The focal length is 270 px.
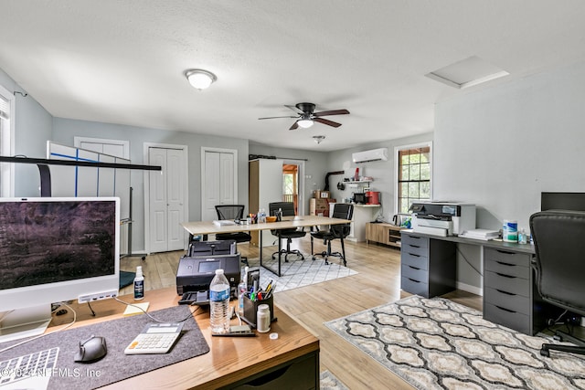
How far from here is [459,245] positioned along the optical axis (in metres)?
3.39

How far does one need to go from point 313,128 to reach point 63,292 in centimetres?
453

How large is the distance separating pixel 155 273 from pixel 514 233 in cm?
452

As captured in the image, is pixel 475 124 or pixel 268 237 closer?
pixel 475 124

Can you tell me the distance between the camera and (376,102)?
361 centimetres

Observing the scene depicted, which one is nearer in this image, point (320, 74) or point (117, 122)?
point (320, 74)

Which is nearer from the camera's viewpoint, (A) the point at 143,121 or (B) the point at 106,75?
(B) the point at 106,75

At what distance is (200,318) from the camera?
44.5 inches

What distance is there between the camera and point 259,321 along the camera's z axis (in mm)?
1021

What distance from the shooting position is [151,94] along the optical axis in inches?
131

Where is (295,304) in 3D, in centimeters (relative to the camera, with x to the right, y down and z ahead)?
(4, 121, 295)

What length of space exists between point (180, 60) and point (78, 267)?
6.82 ft

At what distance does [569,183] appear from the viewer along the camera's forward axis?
8.30 feet

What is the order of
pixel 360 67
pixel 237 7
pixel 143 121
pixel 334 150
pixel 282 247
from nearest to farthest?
pixel 237 7 < pixel 360 67 < pixel 143 121 < pixel 282 247 < pixel 334 150

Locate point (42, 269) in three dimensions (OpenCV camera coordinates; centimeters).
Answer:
(-94, 28, 100)

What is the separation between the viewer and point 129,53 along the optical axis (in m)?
2.33

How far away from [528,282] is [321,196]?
216 inches

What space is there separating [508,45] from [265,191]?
475cm

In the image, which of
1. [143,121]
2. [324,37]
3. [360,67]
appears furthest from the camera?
[143,121]

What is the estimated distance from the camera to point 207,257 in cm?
142

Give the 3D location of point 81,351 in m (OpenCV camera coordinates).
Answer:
(-0.67, 0.49, 0.84)

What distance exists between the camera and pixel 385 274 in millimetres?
3965

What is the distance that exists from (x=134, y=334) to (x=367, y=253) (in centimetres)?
480
